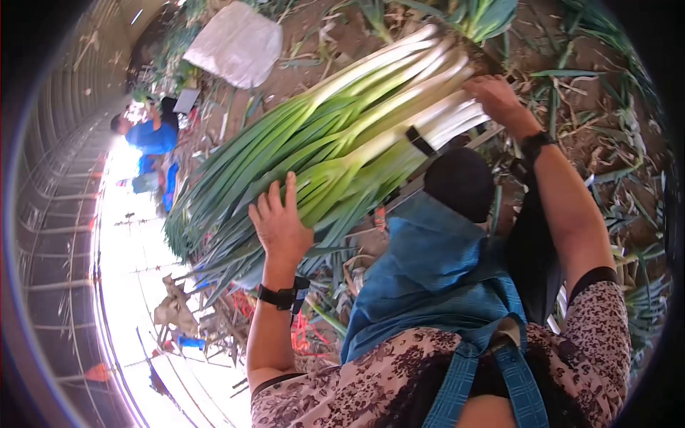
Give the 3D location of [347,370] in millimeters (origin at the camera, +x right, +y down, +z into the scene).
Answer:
(0, 180, 216)

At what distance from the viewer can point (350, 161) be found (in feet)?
1.242

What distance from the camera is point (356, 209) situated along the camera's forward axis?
0.522 m

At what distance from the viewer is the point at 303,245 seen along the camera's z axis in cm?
37.3

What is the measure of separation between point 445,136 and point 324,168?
30.8cm

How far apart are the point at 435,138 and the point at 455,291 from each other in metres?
0.329

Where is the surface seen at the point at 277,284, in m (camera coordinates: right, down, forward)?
(-0.113, 0.105, 0.332)

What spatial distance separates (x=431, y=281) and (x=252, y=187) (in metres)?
0.376

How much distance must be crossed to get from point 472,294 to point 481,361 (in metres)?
0.119

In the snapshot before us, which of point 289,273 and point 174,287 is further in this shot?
point 174,287

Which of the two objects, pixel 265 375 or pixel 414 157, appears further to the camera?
pixel 414 157

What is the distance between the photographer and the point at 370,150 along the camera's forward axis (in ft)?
1.220

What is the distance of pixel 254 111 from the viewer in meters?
1.199

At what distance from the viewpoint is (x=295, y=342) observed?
1.159 m

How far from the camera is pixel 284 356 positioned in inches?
11.84

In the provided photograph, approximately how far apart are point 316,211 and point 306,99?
242mm

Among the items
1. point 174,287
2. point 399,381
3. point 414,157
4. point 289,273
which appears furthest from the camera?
point 174,287

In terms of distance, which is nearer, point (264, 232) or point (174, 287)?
point (264, 232)

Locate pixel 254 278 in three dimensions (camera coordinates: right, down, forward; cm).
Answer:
(-20.9, 13.3, 45.3)

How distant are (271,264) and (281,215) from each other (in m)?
0.087

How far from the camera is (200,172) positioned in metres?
0.514

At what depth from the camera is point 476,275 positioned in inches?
12.22

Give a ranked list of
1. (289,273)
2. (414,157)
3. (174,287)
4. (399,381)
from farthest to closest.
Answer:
(174,287) > (414,157) > (289,273) > (399,381)
